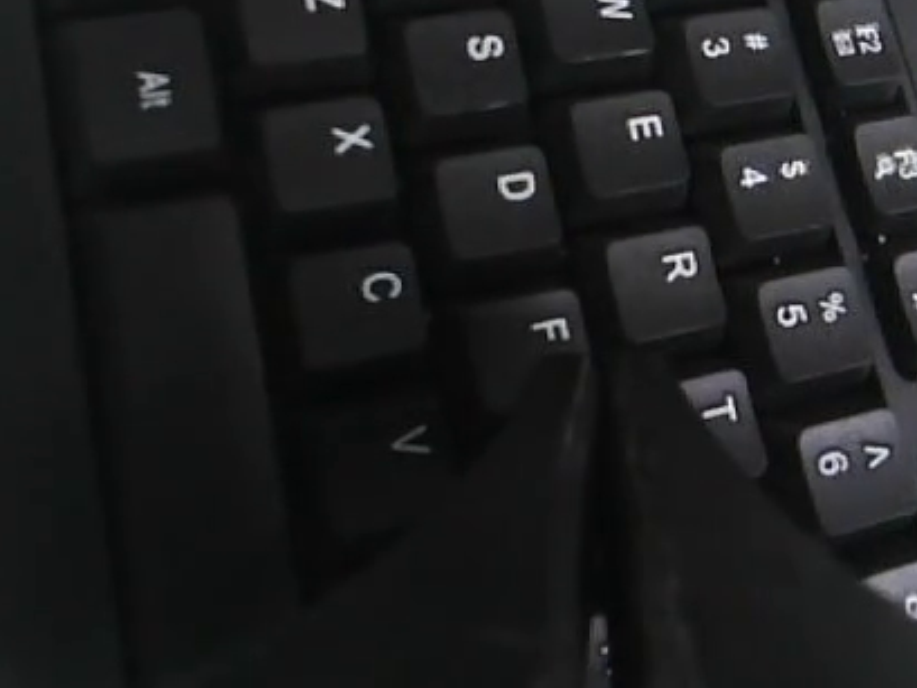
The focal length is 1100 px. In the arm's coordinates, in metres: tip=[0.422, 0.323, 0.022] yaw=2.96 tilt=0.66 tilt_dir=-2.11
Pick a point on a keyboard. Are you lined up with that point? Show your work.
Keyboard: pixel (368, 50)
Going straight down, the gripper lands at: (567, 490)
Offset right in the image: about -0.027 m
Offset up in the image: about 0.054 m
Image right, in the arm's axes = (cos(yaw), sin(yaw)) = (cos(2.96), sin(2.96)) = (-0.984, 0.181)
Image up, in the arm's axes = (-sin(yaw), cos(yaw)) = (-0.181, -0.984)
Move = offset right * image right + offset up * image up = -0.027 * (-0.984, 0.181) + 0.054 * (-0.181, -0.984) = (0.017, -0.058) m
Goal = tip + move = (0.422, 0.323) + (0.017, -0.058) = (0.439, 0.265) m
Distance to move = sqrt(0.017^2 + (-0.058)^2) = 0.060 m
Lined up (within 0.02 m)? 0.060 >= 0.02, so no
